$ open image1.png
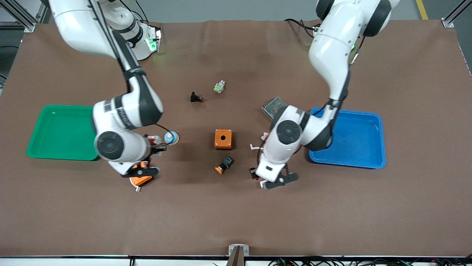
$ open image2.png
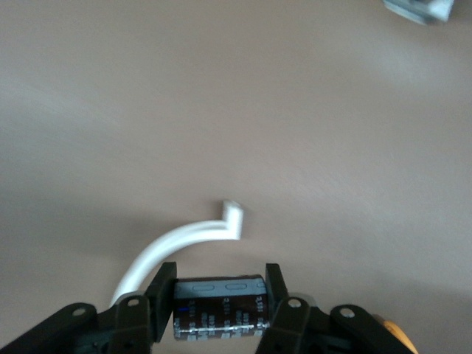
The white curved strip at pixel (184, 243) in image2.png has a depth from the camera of 221 mm.
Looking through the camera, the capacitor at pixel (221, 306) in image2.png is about 133 mm away.
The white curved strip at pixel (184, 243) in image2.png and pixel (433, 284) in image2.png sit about 245 mm from each other.
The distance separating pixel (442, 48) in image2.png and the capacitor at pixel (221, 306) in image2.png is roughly 307 mm.
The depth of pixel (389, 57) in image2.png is 263 mm.
